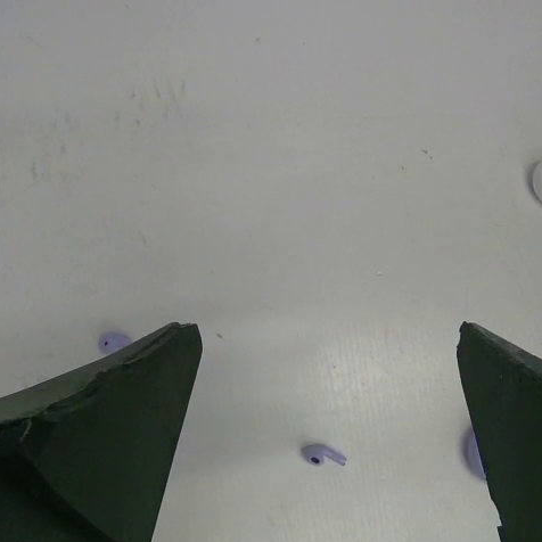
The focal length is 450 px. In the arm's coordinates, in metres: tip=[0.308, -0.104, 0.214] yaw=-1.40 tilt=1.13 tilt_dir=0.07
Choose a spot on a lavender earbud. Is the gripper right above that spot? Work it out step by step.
Lavender earbud: pixel (322, 457)
Going straight down, the gripper lands at: (273, 362)
Error right in the image: about 0.037 m
Error up in the image: about -0.066 m
Image right, in the arm's axes = (cos(yaw), sin(yaw)) = (cos(-1.40), sin(-1.40)) = (0.170, -0.985)
Image up, in the arm's axes = (-sin(yaw), cos(yaw)) = (0.985, 0.170)
Move = error right * image right + error up * image up = 0.037 * (0.170, -0.985) + (-0.066) * (0.985, 0.170) = (-0.059, -0.048) m
New position = tip + move = (0.308, -0.104) + (-0.059, -0.048) = (0.249, -0.152) m
Length of the move = sqrt((-0.059)^2 + (-0.048)^2) = 0.076 m
Lined up (within 0.02 m)? 0.076 >= 0.02, so no
